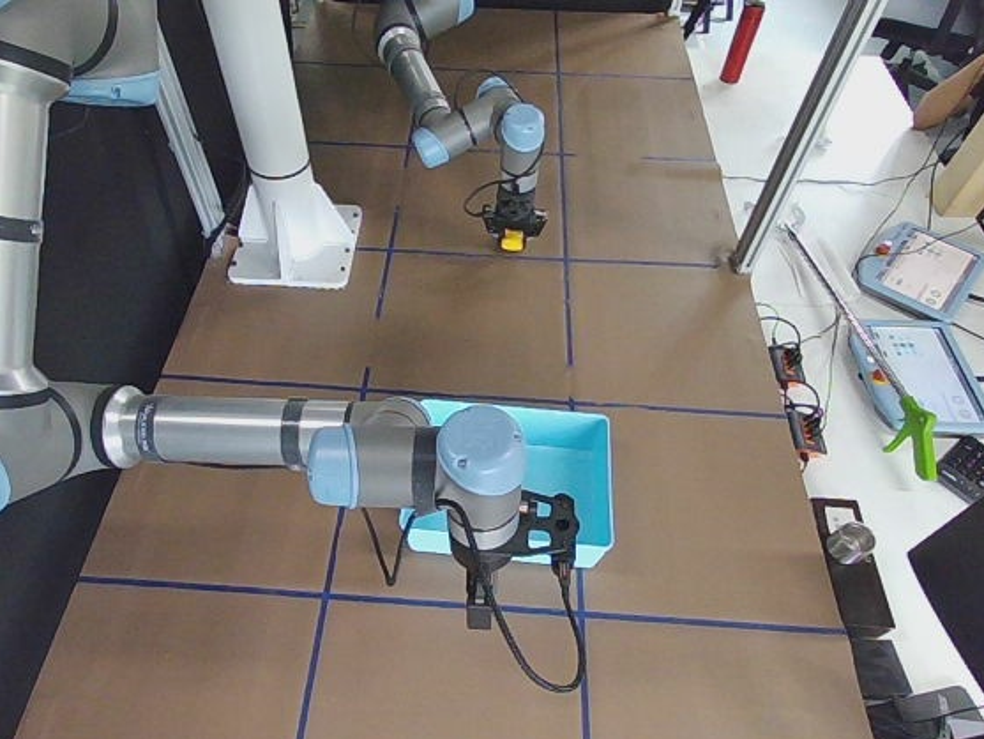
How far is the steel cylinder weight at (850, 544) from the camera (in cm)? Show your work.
Edge pixels: (825, 544), (875, 544)
Actual size ≈ 8.8 cm
Size in the image = 875 − 825 = 50 px
Focal length ≈ 650 px
Distance from the camera = focal length × actual size / size in the image = 650 × 8.8 / 50 = 114.4 cm
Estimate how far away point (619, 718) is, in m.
0.92
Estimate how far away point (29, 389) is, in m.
0.61
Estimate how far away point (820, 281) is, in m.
1.55
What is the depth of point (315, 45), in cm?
203.2
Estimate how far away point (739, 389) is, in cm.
125.8
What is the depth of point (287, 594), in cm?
102.4
